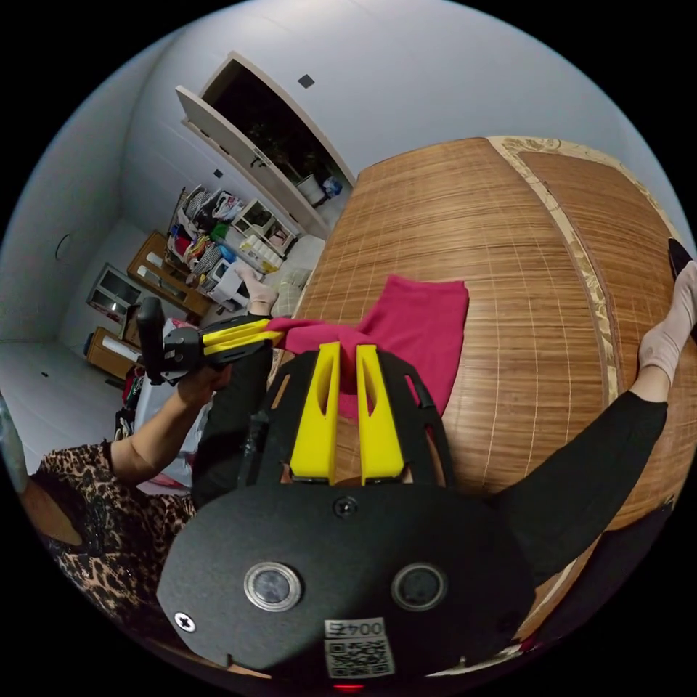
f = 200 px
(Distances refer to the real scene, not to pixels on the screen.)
Measure the straight-line distance from the spot at (475, 192) to the spot at (222, 223). Round it.

317 cm

Does the spot at (361, 186) or the spot at (243, 220) sit farther from the camera?

The spot at (243, 220)

The spot at (222, 223) vs the spot at (203, 460): is the first one farther from the camera?

Yes

How much distance separates the camera from the spot at (224, 413)? Round it.

60 cm

